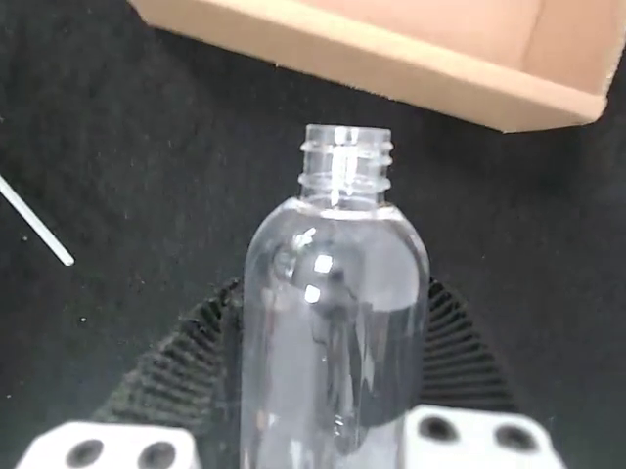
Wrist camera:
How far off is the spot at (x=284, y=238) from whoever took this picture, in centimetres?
The spot at (x=284, y=238) sits about 10.3 cm away.
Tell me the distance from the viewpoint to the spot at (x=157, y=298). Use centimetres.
It's about 18.8 cm away.
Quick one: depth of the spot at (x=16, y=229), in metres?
I'd estimate 0.177 m.
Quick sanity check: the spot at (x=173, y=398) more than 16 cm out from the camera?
no
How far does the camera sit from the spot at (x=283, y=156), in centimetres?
About 18.5 cm from the camera.
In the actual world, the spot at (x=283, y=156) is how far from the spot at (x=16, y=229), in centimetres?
My estimate is 11.0 cm.
